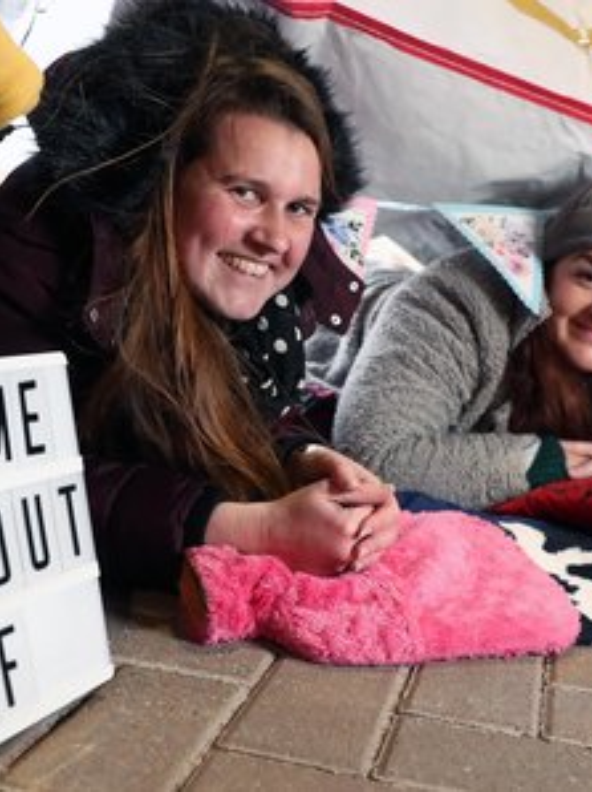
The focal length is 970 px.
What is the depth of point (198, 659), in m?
1.041
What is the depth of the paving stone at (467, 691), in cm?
100.5
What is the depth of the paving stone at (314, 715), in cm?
92.9
